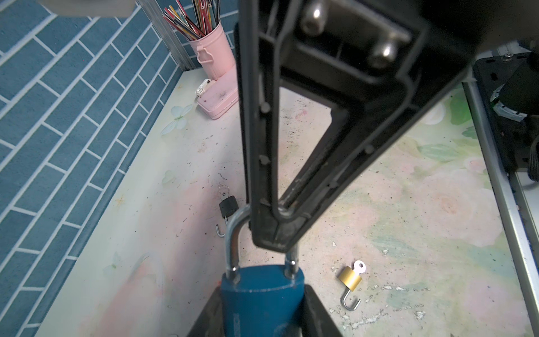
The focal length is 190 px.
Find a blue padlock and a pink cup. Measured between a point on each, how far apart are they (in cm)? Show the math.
Blue padlock: at (261, 290), depth ≈ 7.9 cm
Pink cup: at (212, 49), depth ≈ 46.5 cm
Gap in the image plane ≈ 37.1 cm
Depth gap = 46.5 − 7.9 = 38.6 cm
Total distance = √(gap in the image plane² + depth gap²) = √(37.1² + 38.6²) = 53.5 cm
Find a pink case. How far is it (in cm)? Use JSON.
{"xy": [219, 97], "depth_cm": 46.5}
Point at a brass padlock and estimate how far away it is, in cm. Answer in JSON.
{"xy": [351, 277], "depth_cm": 23.9}
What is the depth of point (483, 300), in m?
0.201
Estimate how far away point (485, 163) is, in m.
0.256
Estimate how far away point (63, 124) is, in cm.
40.7
